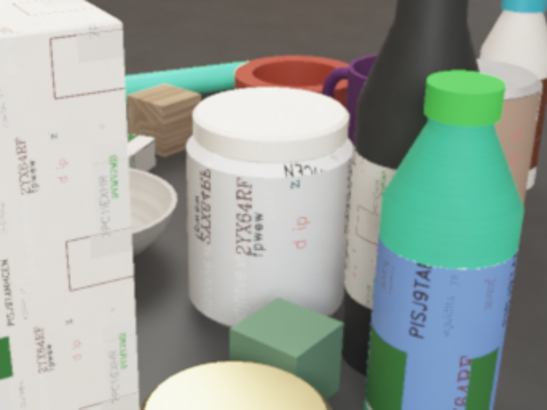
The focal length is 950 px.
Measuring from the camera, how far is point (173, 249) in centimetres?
60.9

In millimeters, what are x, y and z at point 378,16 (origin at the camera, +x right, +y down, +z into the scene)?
(130, -234, 1200)

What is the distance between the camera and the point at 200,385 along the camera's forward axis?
414 millimetres

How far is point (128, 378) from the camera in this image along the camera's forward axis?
0.34 meters

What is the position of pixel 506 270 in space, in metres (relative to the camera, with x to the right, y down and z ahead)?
(0.094, 0.027, 0.392)

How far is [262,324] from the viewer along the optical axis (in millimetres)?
455

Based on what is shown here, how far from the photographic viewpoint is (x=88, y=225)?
30.8cm

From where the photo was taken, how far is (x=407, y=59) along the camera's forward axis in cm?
42.4

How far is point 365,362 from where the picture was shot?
1.586ft

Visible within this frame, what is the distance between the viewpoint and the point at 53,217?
300 millimetres

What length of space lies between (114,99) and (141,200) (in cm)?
33.8

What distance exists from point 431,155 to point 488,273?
0.05 meters
